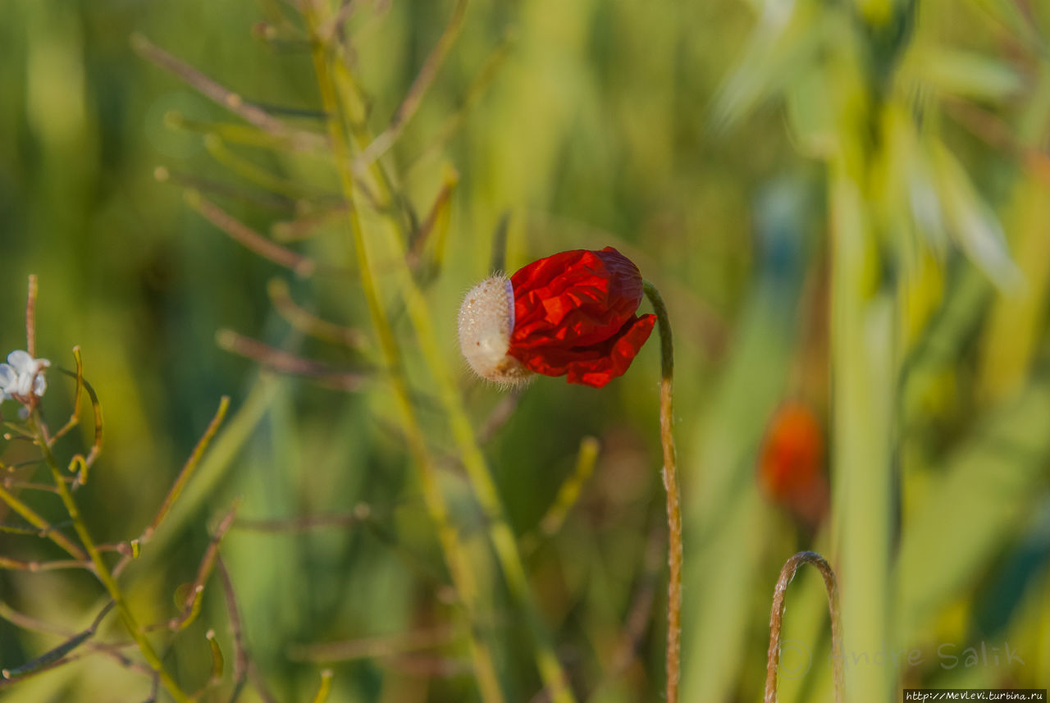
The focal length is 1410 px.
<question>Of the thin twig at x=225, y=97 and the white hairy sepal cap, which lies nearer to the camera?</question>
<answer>white hairy sepal cap</answer>
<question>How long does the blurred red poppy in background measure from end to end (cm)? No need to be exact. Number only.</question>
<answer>3</answer>
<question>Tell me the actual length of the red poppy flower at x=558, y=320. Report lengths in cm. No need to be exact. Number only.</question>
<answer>2</answer>
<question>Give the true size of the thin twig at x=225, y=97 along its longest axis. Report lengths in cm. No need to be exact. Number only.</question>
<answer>3</answer>
